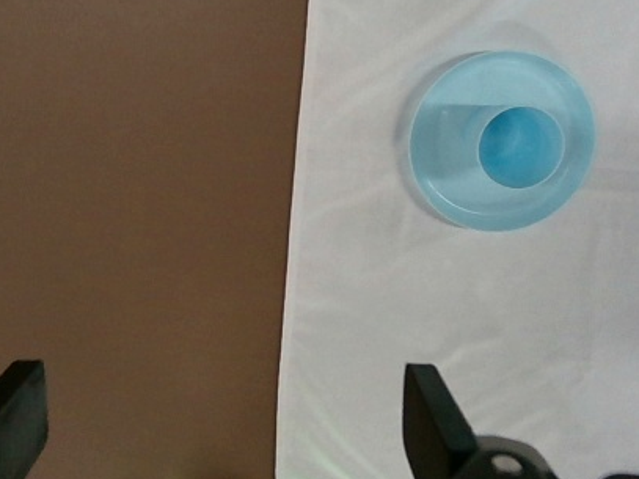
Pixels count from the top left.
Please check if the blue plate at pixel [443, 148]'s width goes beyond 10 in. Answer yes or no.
no
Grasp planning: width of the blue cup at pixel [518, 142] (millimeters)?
186
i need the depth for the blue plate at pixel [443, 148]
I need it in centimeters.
62.3
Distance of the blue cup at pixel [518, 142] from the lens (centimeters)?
60.9
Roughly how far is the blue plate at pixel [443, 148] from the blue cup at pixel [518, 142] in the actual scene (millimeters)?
74
